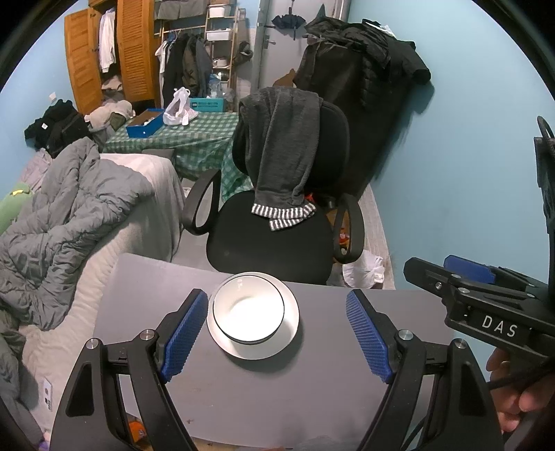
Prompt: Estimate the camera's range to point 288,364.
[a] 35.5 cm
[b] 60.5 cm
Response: a

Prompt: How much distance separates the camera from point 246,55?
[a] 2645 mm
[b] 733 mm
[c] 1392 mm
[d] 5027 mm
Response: c

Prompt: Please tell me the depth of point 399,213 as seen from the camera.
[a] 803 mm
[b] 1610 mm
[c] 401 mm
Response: a

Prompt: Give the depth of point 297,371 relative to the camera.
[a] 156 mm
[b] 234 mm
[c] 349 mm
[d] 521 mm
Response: c

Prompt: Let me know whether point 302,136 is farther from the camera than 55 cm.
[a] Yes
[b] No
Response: a

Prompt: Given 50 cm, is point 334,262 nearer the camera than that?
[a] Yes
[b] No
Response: b

